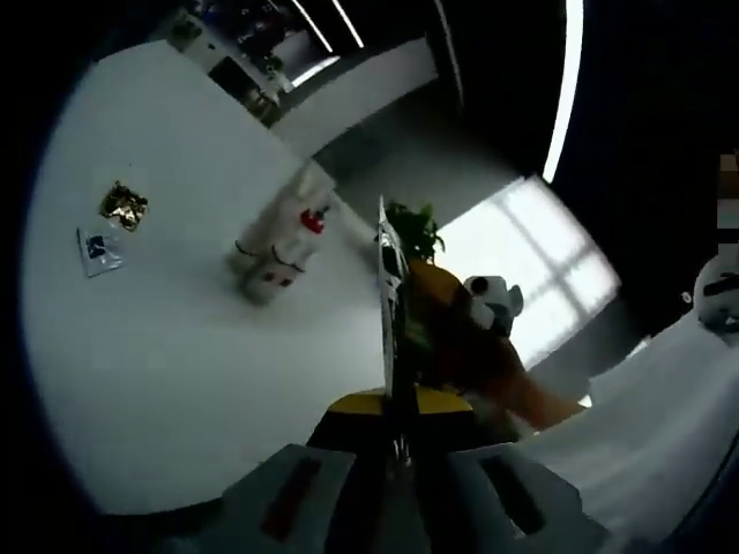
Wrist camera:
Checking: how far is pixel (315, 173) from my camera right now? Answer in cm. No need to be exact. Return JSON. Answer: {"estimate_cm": 26}
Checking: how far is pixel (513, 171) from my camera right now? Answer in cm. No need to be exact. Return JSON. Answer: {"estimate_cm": 240}
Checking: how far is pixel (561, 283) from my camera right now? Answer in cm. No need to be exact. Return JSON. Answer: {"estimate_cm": 204}
